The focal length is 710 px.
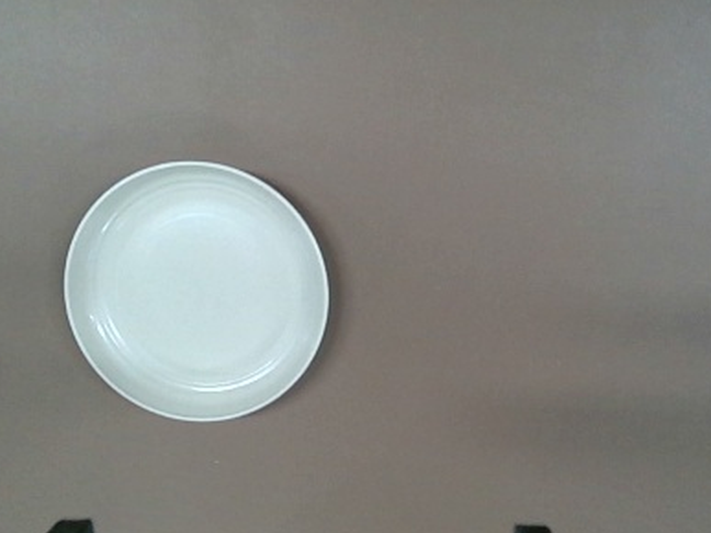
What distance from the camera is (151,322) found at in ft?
1.828

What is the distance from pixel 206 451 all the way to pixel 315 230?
0.670ft

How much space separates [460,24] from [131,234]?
0.288 metres

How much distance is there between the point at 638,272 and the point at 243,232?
0.984 feet

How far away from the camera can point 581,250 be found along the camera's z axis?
0.535 metres

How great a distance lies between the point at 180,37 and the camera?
522 millimetres

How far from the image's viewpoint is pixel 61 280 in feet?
1.838

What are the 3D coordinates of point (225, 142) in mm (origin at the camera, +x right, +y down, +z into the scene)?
(-97, -92, 534)

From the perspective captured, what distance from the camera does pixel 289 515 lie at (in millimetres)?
586

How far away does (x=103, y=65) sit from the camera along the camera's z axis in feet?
1.732

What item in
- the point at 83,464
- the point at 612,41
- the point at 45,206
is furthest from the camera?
the point at 83,464

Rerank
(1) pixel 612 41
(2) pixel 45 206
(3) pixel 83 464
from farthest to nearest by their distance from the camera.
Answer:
(3) pixel 83 464 > (2) pixel 45 206 > (1) pixel 612 41

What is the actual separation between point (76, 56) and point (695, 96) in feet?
1.486

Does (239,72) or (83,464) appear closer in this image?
(239,72)

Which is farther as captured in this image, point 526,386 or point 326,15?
point 526,386

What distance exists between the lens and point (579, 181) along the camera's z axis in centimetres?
52.6

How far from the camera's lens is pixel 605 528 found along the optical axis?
57.3cm

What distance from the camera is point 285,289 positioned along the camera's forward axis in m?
0.546

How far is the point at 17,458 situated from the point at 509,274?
43.2cm

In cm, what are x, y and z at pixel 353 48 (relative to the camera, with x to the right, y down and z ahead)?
(-0.1, -15.7, 51.7)

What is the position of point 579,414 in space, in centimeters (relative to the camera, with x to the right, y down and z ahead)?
(17.7, 11.7, 55.7)

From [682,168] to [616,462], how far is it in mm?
235
